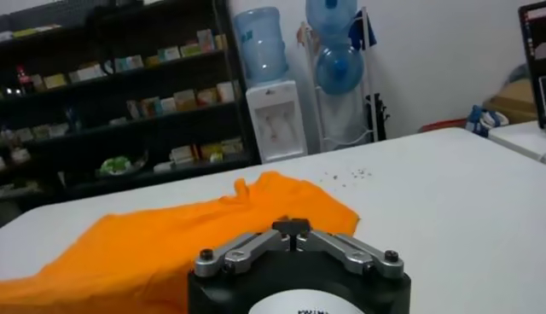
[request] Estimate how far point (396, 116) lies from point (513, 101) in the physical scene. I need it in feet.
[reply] 2.2 feet.
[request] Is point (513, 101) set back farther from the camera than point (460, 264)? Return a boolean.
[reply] True
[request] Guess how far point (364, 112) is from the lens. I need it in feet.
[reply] 6.4 feet.
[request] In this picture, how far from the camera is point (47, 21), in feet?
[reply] 6.1 feet.
